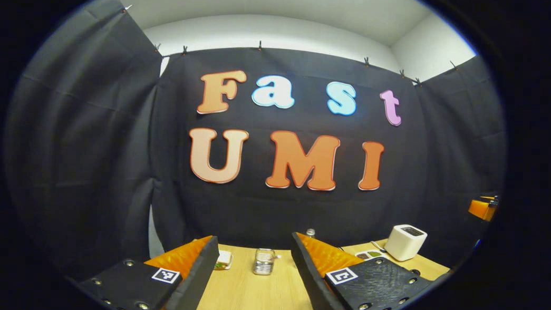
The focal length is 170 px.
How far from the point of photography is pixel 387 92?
825mm

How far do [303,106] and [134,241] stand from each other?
1.257 meters

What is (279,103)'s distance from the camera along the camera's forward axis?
2.870ft

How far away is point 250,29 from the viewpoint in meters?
0.891

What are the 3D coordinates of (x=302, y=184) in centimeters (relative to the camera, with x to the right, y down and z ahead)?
(14.1, 17.0, 85.1)

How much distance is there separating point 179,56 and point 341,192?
140.5cm

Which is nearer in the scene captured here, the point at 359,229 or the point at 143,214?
the point at 143,214

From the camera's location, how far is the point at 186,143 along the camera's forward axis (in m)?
0.831

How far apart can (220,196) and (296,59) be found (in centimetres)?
101.7

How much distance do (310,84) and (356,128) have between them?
0.379 metres

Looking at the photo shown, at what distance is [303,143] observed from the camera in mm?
858

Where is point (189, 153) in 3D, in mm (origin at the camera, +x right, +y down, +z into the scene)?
(-466, -11, 833)

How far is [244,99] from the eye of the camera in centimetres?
86.2

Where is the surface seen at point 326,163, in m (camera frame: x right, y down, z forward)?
(0.268, 0.049, 0.861)

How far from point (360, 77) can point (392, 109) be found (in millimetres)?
295

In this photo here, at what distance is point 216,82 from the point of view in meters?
0.845

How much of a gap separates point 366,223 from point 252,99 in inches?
42.20

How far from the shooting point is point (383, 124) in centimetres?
85.5

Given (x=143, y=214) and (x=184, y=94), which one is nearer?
(x=143, y=214)

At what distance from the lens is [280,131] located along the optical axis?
0.860 meters

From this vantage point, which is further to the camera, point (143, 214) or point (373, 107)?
point (373, 107)
